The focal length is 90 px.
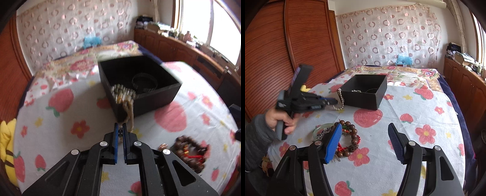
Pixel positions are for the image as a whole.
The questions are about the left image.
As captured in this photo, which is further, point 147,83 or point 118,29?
point 118,29

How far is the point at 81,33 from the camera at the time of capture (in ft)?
4.324

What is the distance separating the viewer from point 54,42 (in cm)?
115.2

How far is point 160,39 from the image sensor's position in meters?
1.202

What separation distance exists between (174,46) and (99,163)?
1.547 metres

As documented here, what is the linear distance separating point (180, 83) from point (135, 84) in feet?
0.332

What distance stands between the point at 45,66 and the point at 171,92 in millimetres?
1362

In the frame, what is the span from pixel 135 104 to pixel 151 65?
0.132m

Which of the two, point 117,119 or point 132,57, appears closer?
point 117,119

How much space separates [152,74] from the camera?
214mm

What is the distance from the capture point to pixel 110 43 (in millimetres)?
1708

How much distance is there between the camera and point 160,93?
0.451 feet

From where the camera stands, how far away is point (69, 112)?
17.2cm

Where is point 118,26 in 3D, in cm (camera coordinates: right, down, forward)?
(-4.3, -158.6, 145.3)

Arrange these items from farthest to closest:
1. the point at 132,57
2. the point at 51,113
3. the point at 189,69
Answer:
the point at 189,69 → the point at 132,57 → the point at 51,113

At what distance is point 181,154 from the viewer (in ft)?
0.313

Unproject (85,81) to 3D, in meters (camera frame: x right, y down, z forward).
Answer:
(-0.096, -0.058, 0.234)
